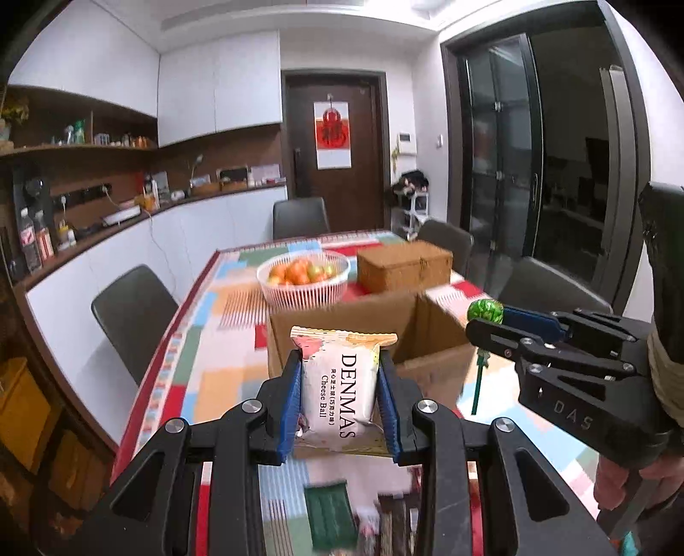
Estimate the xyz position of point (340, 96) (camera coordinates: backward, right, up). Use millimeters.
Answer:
(-2025, 15, 1869)

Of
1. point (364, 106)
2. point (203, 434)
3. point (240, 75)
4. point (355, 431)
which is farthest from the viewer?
point (364, 106)

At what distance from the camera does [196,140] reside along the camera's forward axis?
1753 mm

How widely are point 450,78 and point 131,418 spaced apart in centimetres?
249.0

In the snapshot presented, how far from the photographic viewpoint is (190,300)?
0.72 metres

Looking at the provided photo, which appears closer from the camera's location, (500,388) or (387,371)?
(387,371)

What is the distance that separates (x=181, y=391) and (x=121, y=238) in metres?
1.06

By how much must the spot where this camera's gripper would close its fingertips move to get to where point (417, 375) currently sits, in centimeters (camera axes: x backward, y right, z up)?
(-12.7, 8.3, -5.4)

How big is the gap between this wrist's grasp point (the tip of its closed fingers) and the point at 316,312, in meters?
0.23

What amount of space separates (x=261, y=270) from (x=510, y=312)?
663mm

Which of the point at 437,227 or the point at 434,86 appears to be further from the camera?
the point at 434,86

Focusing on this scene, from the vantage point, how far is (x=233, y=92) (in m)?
1.44

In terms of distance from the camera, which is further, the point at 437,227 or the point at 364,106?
the point at 364,106

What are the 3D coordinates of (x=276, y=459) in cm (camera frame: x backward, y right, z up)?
(-6.2, -1.8, -4.8)

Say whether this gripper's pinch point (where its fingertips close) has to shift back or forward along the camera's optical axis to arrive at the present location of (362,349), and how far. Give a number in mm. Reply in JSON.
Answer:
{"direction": "back", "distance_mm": 21}

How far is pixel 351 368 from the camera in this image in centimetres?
10.4

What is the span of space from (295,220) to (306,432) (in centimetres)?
176.3

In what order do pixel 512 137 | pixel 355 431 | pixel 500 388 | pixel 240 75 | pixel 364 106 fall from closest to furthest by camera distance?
pixel 355 431 → pixel 500 388 → pixel 512 137 → pixel 240 75 → pixel 364 106

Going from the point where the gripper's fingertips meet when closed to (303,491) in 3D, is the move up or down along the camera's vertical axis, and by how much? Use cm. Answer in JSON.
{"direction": "down", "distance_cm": 21.4}

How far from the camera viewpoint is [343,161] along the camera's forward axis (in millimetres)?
2327

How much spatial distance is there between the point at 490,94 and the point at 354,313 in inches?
74.92

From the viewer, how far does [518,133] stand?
1.11 metres

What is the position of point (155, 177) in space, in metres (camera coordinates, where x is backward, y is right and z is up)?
(-1.778, -1.651, 1.019)

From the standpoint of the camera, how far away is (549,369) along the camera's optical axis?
3.52 inches

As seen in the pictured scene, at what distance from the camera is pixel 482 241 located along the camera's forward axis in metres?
1.77

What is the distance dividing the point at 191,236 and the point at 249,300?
5.023 ft

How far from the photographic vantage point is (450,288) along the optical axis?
0.72 m
